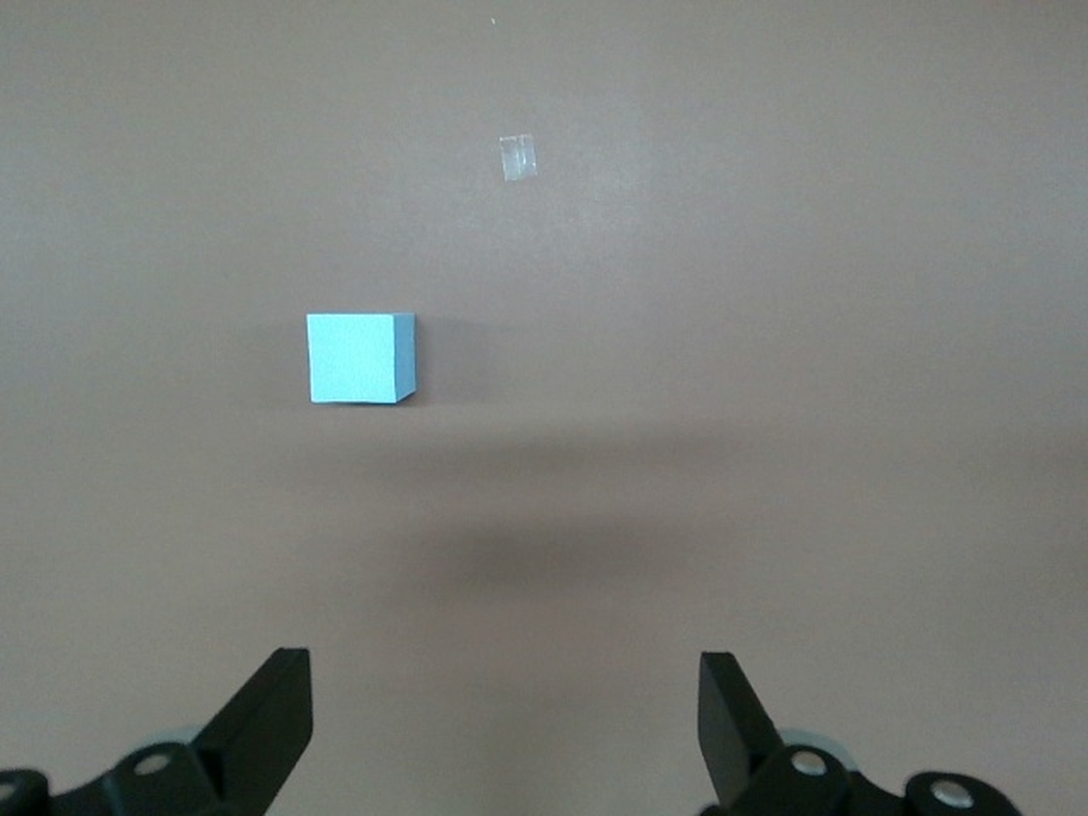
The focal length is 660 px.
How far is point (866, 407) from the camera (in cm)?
51.0
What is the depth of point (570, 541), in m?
0.531
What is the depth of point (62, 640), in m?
0.550
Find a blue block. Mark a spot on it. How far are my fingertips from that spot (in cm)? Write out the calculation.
Where the fingertips would meet: at (507, 664), depth ≈ 16.4 cm
Blue block: at (361, 352), depth ≈ 44.0 cm
Forward = object depth - fingertip depth = 44.0 - 16.4 = 27.6 cm
Right of the fingertips ≈ -11.5 cm
Down from the fingertips ≈ -10.4 cm
Distance = √(forward² + right² + down²) = √(27.6² + (-11.5)² + (-10.4)²) = 31.7 cm
